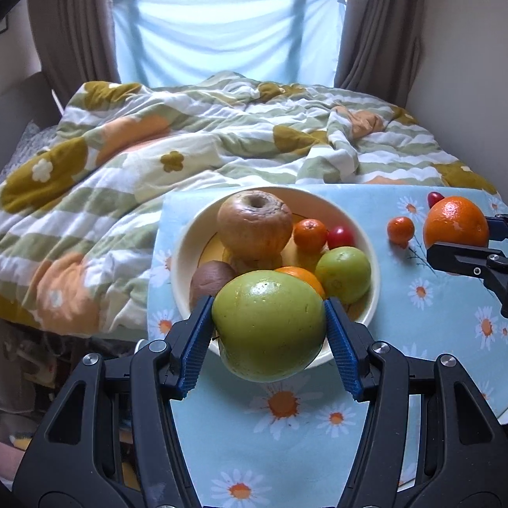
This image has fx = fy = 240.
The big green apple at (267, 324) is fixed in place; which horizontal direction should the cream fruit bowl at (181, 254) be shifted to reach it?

Right

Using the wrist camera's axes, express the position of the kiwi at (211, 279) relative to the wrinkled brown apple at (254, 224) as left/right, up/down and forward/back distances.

Left by 1.4 inches, then down by 1.8 inches, then back by 0.3 inches

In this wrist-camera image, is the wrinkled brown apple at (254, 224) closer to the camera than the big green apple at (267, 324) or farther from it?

Farther

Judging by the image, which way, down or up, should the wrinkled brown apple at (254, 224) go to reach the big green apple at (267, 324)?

Down

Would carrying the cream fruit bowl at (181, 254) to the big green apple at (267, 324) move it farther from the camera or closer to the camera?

Closer

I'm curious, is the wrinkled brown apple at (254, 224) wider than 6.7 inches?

Nope

